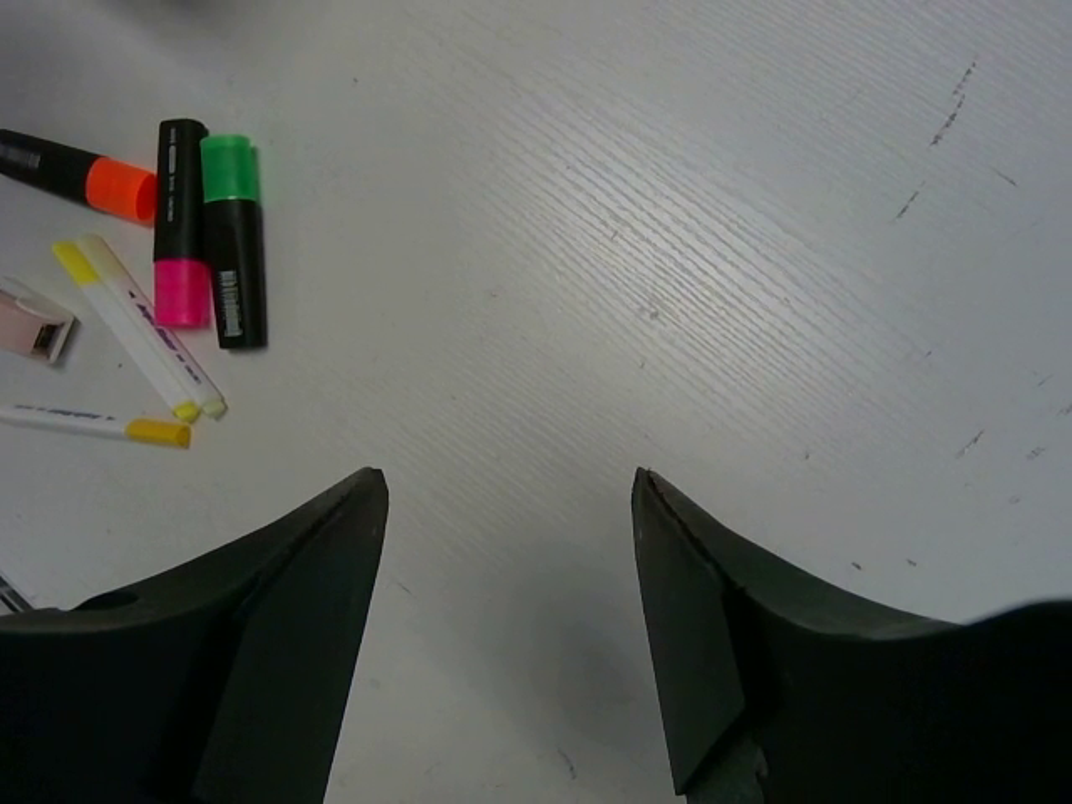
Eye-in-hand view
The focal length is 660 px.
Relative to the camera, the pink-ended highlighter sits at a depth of 32.8 centimeters.
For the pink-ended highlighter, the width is 2.3 centimeters.
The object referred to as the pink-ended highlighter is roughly 10.6 centimeters long.
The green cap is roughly 2.5 centimeters across.
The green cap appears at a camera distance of 32.1 centimeters.
